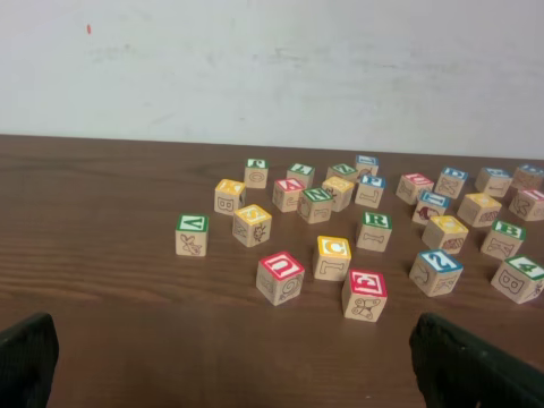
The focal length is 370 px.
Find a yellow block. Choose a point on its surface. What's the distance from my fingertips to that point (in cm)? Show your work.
Where the fingertips would meet: pixel (228, 335), depth ≈ 9.5 cm
Yellow block: pixel (333, 247), depth ≈ 34.9 cm
Forward = object depth - fingertip depth = 34.9 - 9.5 = 25.4 cm
Right of the fingertips ≈ 9.8 cm
Down from the fingertips ≈ 0.7 cm
Total distance = sqrt(forward^2 + right^2 + down^2) = sqrt(25.4^2 + 9.8^2 + 0.7^2) = 27.2 cm
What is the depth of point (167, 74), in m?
0.564
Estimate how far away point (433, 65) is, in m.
0.553
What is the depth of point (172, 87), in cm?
57.5
